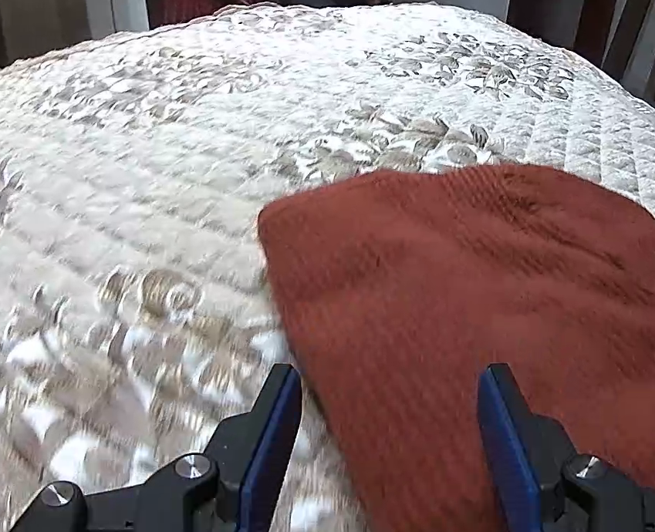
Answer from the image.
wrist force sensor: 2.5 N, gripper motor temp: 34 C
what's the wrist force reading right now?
The wrist force sensor reads 2.5 N.
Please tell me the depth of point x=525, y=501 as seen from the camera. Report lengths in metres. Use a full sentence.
Looking through the camera, point x=525, y=501 is about 0.07 m away.
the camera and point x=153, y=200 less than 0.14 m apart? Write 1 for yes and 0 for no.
0
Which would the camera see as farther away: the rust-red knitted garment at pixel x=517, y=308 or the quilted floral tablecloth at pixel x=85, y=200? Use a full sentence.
Of the pair the rust-red knitted garment at pixel x=517, y=308 and the quilted floral tablecloth at pixel x=85, y=200, the one farther out is the quilted floral tablecloth.
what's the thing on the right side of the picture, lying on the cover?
It's a rust-red piece of ribbed, knitted-looking fabric.
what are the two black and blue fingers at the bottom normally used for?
They are gripper fingers, used for grasping and holding objects.
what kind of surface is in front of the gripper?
A pale quilted cover with a floral pattern.
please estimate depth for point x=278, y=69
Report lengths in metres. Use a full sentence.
From the viewpoint of this photo, point x=278, y=69 is 0.42 m away.
